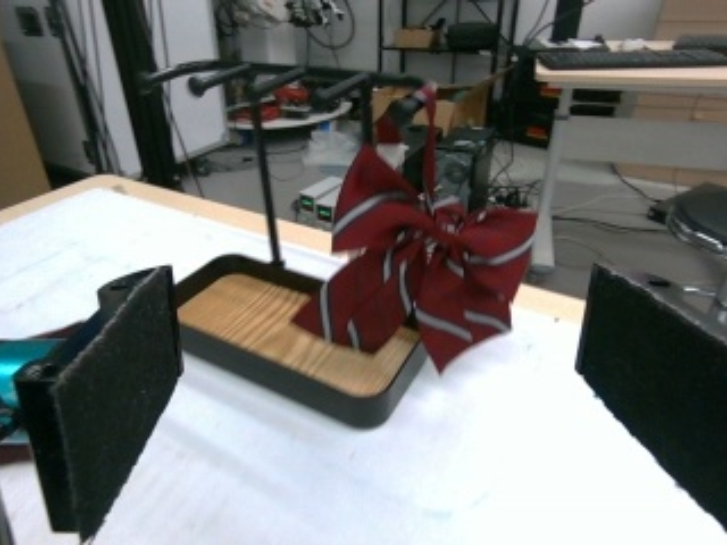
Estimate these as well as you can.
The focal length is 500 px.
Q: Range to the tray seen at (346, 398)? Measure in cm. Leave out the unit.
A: 29.4
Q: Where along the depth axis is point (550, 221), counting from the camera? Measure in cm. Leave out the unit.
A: 185.0
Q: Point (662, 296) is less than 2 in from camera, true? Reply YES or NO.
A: NO
